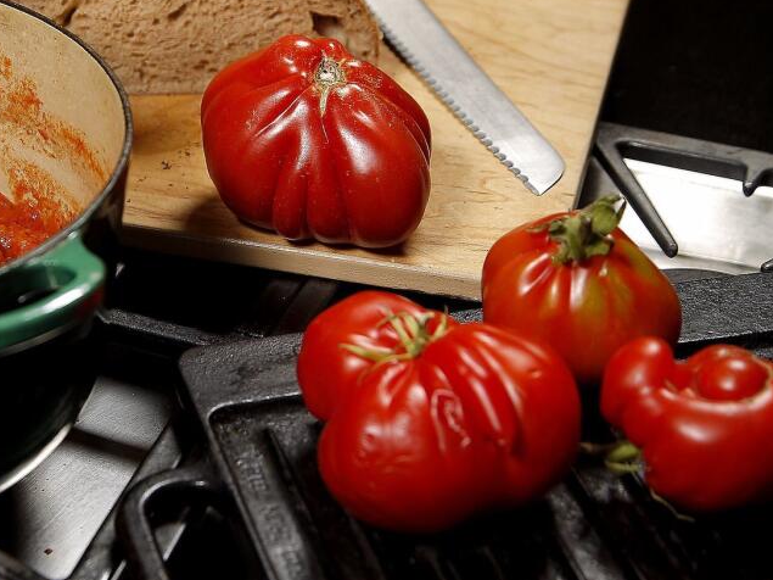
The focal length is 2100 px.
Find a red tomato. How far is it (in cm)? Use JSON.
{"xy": [433, 412], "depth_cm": 74.0}
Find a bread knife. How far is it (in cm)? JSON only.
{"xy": [418, 29], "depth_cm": 109.8}
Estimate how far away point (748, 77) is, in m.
1.237
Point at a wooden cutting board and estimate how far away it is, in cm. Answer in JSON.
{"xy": [477, 0], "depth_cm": 114.5}
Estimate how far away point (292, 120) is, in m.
0.929
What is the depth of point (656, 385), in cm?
76.0
